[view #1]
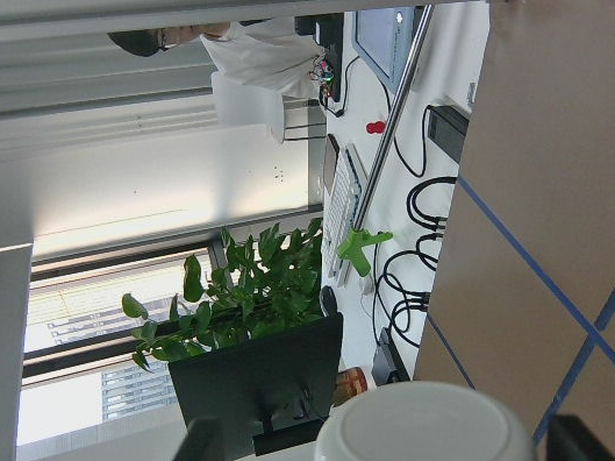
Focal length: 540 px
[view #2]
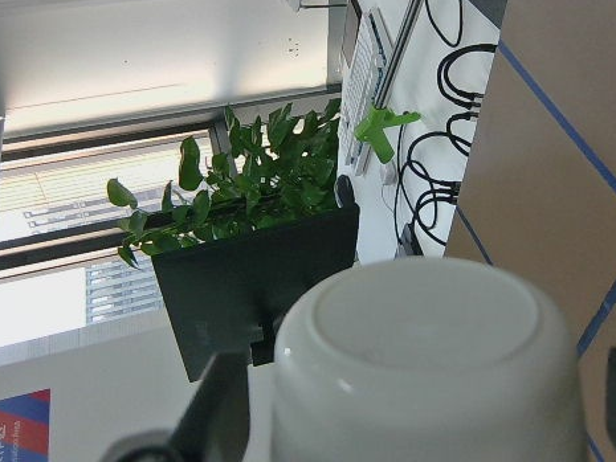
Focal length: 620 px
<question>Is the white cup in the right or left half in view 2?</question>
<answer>right</answer>
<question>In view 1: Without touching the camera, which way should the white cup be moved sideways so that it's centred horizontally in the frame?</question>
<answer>left</answer>
